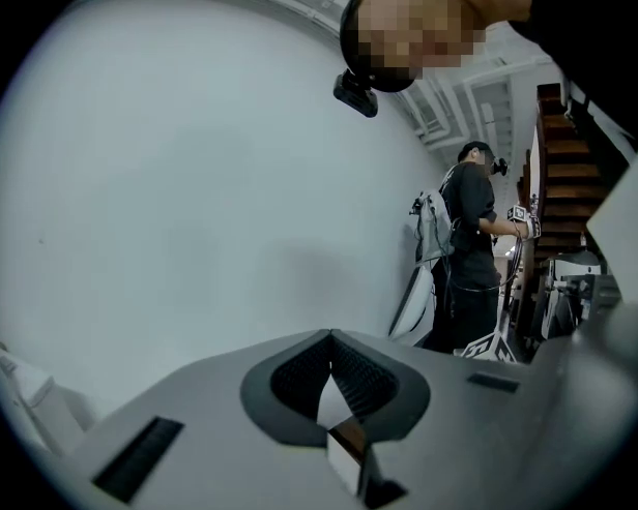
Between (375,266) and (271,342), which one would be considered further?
(375,266)

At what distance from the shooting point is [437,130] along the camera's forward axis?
114.7cm

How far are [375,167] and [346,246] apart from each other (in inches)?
20.40

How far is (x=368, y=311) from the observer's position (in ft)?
2.45

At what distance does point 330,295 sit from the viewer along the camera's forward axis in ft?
1.99

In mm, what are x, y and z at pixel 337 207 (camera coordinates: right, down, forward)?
(73, -195, 618)

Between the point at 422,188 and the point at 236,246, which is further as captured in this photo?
the point at 422,188

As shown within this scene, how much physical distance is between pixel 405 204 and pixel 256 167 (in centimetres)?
97.3

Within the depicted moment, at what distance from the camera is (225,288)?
1.309 feet

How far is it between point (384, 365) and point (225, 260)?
0.45 meters

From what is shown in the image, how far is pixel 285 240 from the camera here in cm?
49.8

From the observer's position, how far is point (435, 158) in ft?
5.33

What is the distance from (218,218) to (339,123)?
0.70m

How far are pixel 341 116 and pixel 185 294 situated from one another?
0.98 meters

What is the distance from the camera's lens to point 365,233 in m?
0.72

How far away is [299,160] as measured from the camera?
51.7cm

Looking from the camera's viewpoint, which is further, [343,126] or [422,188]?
[422,188]

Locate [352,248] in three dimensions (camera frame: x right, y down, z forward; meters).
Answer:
(0.147, -0.027, 0.670)

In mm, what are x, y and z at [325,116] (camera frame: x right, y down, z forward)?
(25, -641, 579)

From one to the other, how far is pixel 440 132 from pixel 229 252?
2152 millimetres

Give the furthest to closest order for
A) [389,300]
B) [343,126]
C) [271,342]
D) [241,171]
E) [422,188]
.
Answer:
[422,188] > [389,300] > [343,126] > [241,171] > [271,342]

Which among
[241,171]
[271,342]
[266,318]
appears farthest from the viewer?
[266,318]

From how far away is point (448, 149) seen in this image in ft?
4.96
